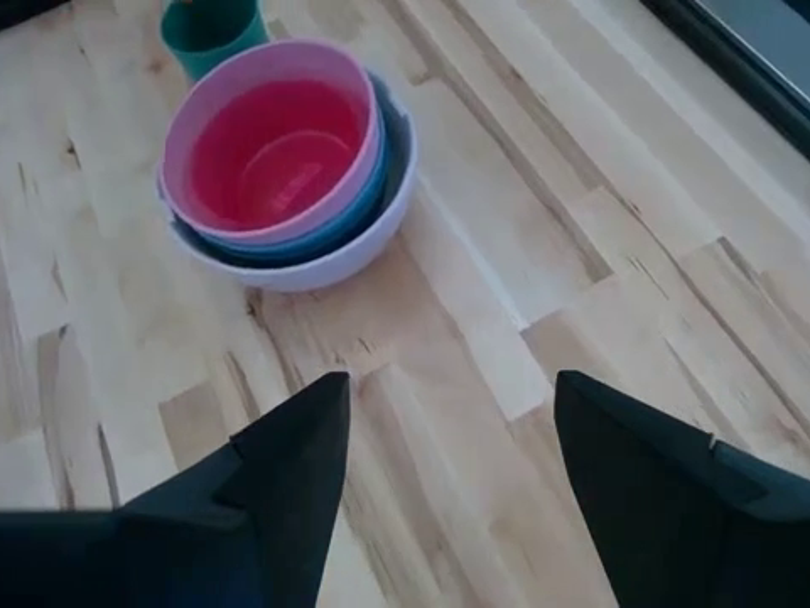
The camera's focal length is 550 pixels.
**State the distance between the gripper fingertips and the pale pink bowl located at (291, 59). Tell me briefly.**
Close to 34.1 cm.

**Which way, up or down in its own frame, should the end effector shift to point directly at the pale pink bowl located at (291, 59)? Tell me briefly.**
Move the gripper up.

